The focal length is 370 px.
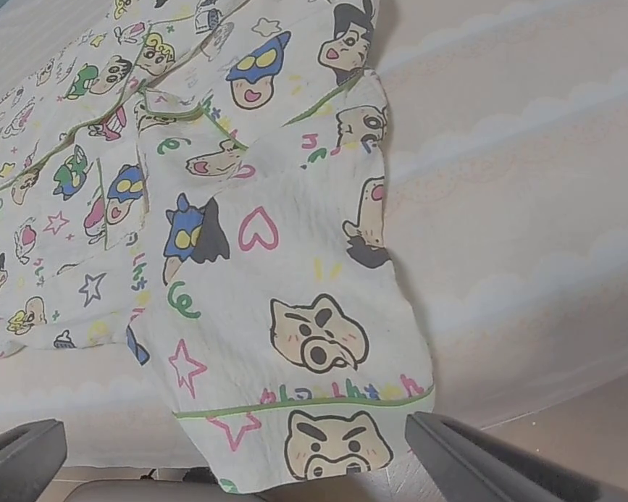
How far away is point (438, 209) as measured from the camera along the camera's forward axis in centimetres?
17.9

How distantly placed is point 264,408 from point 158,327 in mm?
69

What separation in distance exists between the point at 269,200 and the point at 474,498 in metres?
0.145

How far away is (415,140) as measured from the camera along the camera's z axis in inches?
7.73

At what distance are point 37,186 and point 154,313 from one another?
222 mm

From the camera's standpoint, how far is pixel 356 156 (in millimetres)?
187

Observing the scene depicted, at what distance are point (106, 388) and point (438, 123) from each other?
0.246m

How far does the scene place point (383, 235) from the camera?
18.4 centimetres

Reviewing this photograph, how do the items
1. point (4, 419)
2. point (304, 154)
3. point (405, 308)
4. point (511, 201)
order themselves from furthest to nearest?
point (4, 419) → point (304, 154) → point (511, 201) → point (405, 308)

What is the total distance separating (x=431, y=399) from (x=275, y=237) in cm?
10.0

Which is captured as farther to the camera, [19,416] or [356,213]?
[19,416]

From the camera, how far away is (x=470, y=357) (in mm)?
162

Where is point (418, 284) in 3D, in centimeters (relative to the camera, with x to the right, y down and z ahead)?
(4.7, 1.5, 17.1)

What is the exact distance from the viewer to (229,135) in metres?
0.231

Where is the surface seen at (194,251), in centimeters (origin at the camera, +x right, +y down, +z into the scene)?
(-6.3, 0.1, 19.3)

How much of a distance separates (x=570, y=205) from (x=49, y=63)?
1.944ft

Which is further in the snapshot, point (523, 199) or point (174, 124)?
point (174, 124)

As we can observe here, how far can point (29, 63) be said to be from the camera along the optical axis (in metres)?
0.469

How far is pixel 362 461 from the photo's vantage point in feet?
0.537

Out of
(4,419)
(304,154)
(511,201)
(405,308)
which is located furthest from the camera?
(4,419)

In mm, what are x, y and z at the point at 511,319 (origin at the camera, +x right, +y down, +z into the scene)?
(86, 29, 158)

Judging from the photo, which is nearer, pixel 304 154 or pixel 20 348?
pixel 304 154

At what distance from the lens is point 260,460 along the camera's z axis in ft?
0.508
